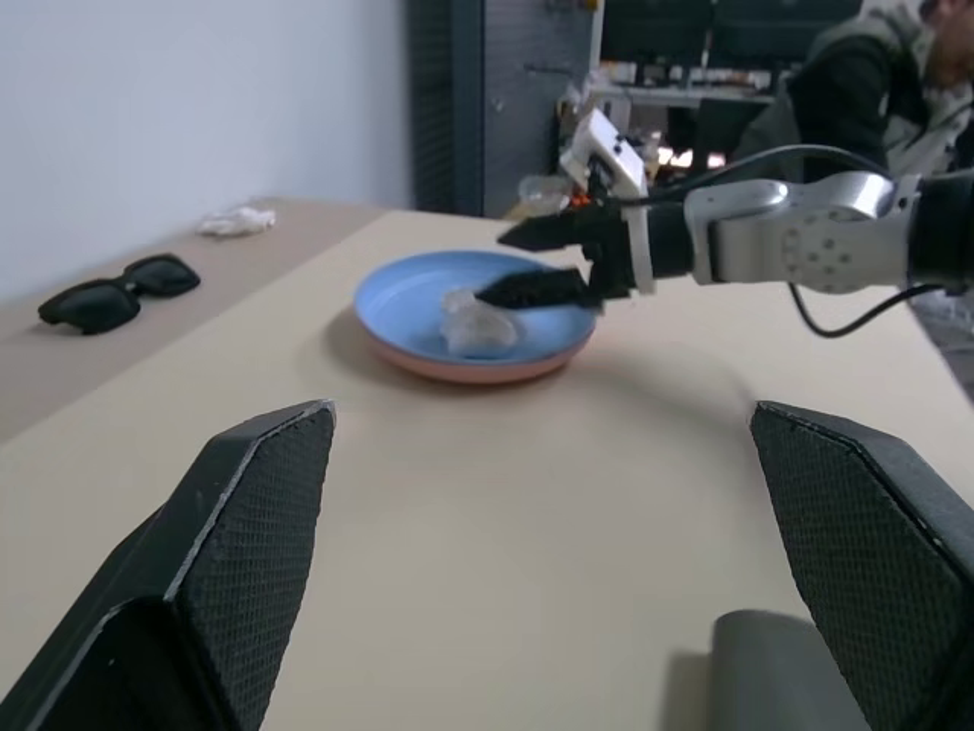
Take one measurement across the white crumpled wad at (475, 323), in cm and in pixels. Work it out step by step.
True size: about 5.5 cm
Opposite edges: (442, 323), (518, 323)
Size in pixels = 518 - 442 = 76 px
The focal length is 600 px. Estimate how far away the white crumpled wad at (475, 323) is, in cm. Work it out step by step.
Depth = focal length * true size / size in pixels = 600 * 5.5 / 76 = 43.4 cm
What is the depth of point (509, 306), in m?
0.413
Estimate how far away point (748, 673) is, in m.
0.209
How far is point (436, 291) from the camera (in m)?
0.525
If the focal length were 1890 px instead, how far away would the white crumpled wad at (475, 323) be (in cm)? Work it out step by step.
Depth = focal length * true size / size in pixels = 1890 * 5.5 / 76 = 136.8 cm
